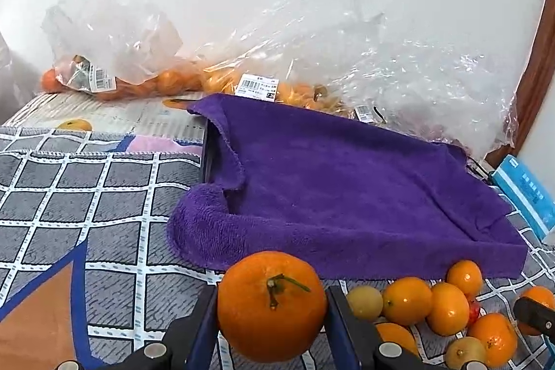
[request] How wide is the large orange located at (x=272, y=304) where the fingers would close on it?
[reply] 3.8 centimeters
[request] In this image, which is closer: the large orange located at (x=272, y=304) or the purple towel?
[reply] the large orange
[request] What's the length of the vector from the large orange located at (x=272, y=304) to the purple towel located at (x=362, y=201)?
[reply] 19.6 centimeters
